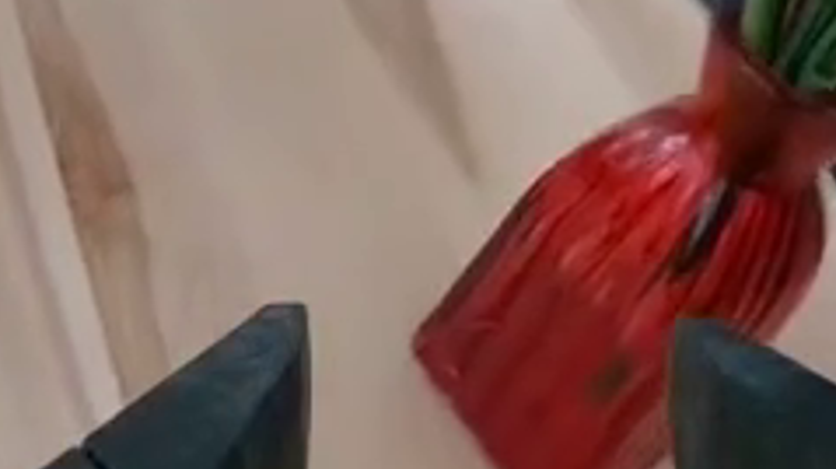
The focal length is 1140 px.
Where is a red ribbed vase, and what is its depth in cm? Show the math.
Location: (624, 313)
Opposite edges: (570, 152), (771, 337)
Span in the image = √((771 - 570)² + (337 - 152)²) = 273 px
Actual span ≈ 5.0 cm
Distance = focal length · actual span / span in the image = 1140 · 5.0 / 273 = 20.9 cm
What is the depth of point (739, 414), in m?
0.09
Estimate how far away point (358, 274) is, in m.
0.26
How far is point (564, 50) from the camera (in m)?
0.34
